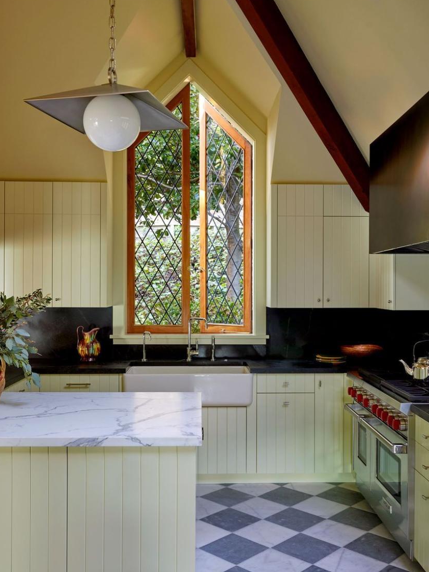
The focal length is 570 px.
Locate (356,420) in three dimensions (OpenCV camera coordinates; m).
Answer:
(1.04, 0.98, 4.20)

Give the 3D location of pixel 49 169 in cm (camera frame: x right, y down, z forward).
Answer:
(-130, -92, 451)

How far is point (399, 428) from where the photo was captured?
10.5ft

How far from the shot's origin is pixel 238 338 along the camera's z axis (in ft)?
16.1

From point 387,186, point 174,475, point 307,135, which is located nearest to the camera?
point 174,475

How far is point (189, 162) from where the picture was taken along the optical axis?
5050 mm

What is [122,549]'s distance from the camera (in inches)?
88.0

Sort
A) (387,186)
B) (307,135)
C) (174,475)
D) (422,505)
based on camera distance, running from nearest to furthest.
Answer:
1. (174,475)
2. (422,505)
3. (387,186)
4. (307,135)

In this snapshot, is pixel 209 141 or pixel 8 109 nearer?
pixel 8 109

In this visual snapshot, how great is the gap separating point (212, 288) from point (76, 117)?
2.92 metres

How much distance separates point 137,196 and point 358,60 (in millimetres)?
2322

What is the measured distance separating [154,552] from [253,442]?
2250mm

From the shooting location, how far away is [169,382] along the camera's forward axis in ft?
14.5

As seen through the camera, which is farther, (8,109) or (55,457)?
(8,109)

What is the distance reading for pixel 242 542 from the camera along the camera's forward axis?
11.3 ft

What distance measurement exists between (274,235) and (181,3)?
1.87 m

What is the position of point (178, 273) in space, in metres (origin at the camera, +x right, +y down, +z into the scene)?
(-0.32, -0.11, 5.06)

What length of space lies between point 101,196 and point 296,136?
5.22ft

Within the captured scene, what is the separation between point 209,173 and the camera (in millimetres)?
5057

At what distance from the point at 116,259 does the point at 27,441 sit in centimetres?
284

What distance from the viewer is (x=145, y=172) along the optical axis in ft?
16.5

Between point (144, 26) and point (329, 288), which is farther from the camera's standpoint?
point (329, 288)

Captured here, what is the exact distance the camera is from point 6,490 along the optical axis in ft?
7.35
